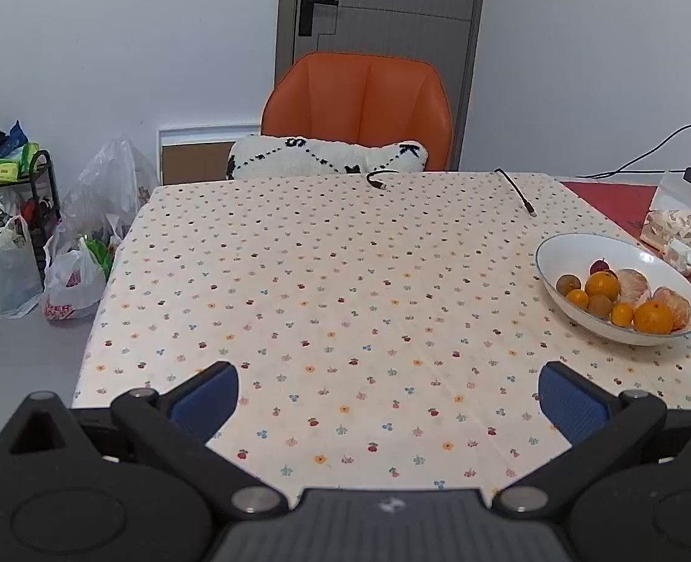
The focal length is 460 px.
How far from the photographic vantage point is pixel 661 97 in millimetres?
922

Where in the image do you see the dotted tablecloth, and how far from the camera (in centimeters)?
(335, 289), 45.4 centimeters

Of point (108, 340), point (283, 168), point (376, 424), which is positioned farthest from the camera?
point (283, 168)

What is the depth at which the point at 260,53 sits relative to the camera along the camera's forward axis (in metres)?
1.634

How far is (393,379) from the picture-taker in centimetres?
35.2

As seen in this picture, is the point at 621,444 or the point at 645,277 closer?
the point at 621,444

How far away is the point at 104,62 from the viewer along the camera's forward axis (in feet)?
4.839

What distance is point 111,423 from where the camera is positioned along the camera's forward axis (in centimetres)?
8.8

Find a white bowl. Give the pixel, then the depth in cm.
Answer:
(575, 255), 49.2 cm

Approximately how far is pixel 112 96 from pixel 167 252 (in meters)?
1.471

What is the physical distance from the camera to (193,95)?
1653mm

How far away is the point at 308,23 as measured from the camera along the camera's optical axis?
62.90 inches

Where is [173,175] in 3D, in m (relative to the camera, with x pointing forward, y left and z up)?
(1.710, 0.695, 0.412)

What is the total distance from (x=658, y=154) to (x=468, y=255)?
0.870 m

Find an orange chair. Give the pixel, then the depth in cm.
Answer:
[359, 111], 110.6 cm

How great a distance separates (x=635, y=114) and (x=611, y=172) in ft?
0.633

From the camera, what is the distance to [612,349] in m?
0.384

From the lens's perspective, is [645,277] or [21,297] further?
[21,297]

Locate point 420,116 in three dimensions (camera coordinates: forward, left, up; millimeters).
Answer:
(1043, -176, 395)

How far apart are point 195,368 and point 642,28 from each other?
1.329 metres
